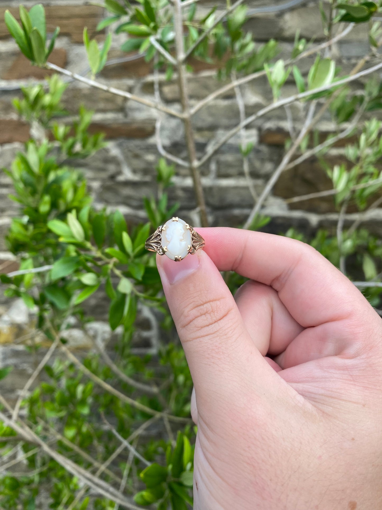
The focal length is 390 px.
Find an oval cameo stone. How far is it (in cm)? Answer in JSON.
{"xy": [175, 238], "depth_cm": 13.5}
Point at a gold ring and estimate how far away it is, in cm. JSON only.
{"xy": [174, 239], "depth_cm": 13.5}
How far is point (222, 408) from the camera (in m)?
0.14
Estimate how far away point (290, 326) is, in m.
0.19
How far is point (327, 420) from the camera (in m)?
0.13
